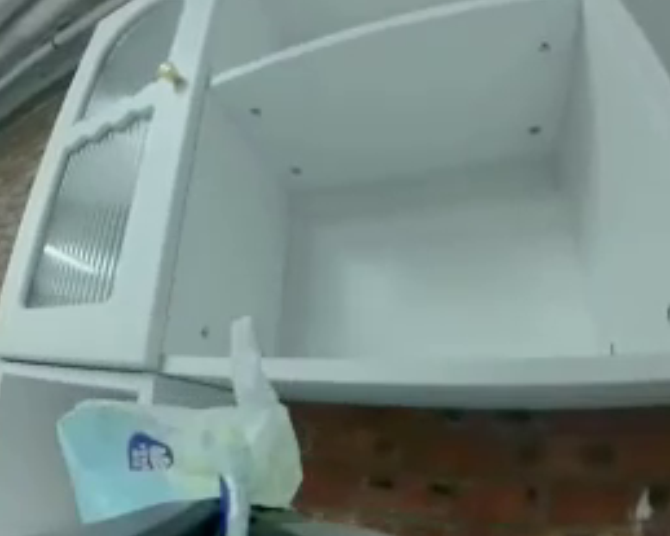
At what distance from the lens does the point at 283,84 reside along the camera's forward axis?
419mm

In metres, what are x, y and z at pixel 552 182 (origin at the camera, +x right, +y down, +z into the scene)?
(0.289, -0.114, 0.516)

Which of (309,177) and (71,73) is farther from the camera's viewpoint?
(71,73)

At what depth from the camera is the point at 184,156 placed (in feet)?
1.186

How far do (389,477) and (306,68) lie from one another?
20.12 inches

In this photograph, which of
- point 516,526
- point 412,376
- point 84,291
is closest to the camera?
point 412,376

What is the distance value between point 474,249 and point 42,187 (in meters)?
0.588

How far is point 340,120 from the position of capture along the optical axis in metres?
0.477

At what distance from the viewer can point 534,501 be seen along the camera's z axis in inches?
17.50

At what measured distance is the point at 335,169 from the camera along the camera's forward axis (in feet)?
1.865

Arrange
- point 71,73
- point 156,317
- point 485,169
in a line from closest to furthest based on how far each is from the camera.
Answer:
1. point 156,317
2. point 485,169
3. point 71,73

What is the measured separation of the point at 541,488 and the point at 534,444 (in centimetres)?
5.6

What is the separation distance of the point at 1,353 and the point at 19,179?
1179 mm

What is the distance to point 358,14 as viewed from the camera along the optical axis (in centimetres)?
63.7

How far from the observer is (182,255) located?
337 millimetres

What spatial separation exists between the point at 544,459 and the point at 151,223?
53.7cm

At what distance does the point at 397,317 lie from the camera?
51.1 cm

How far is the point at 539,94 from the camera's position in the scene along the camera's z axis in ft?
1.409

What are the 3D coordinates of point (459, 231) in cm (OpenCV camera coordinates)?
(16.3, -4.8, 52.9)

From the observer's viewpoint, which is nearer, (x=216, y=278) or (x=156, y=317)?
(x=156, y=317)

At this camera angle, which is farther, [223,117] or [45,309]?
[223,117]

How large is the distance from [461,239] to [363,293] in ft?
0.479

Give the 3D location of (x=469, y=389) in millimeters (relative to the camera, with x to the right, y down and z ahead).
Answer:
(93, 79, 260)
